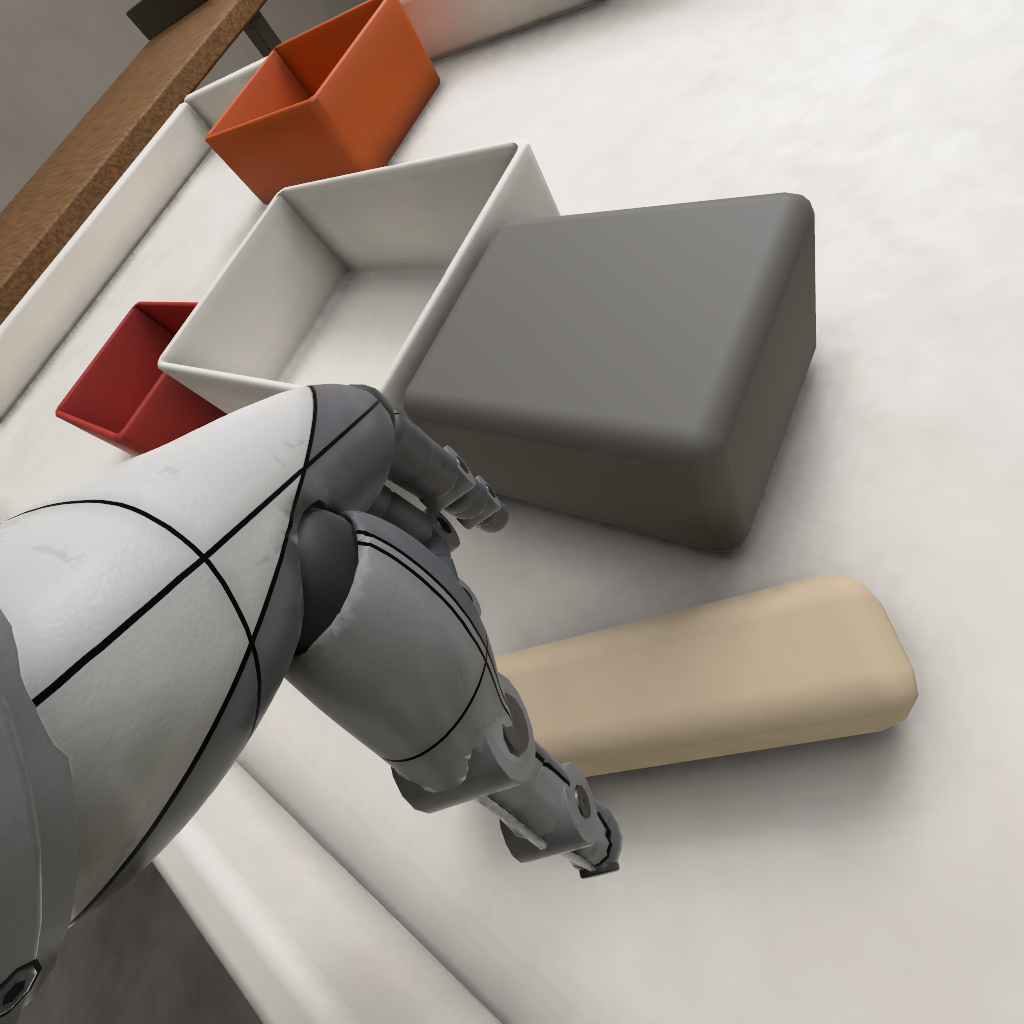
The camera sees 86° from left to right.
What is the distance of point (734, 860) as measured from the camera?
0.256m

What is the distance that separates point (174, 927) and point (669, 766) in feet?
5.340

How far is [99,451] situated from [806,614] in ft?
3.092

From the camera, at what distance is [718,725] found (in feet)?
0.792

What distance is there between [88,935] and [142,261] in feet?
5.581

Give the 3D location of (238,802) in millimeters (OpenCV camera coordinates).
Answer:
(-178, 189, 354)

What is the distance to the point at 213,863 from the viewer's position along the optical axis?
0.285 meters

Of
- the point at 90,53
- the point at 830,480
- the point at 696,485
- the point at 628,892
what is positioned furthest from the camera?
the point at 90,53

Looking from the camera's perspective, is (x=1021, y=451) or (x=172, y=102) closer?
(x=1021, y=451)

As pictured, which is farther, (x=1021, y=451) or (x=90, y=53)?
(x=90, y=53)

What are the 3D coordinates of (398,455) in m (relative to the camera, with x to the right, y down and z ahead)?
(-0.031, -0.015, 0.148)

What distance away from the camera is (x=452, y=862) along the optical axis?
31.5 centimetres

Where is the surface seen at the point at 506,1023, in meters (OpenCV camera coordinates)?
(-0.003, 0.254, 0.269)

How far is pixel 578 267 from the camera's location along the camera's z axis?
0.307m

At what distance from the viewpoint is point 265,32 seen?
1807 millimetres

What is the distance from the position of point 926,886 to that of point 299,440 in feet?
0.973

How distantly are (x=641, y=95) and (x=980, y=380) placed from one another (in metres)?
0.466

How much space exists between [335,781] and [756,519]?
1.072ft

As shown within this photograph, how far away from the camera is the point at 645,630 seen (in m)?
0.274

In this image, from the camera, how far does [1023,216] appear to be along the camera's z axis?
32.7 centimetres

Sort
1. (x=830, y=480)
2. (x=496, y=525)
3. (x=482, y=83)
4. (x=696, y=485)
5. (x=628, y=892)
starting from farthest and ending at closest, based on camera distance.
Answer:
(x=482, y=83) → (x=830, y=480) → (x=628, y=892) → (x=696, y=485) → (x=496, y=525)

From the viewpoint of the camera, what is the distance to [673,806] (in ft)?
0.908

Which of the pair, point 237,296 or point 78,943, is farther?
point 78,943
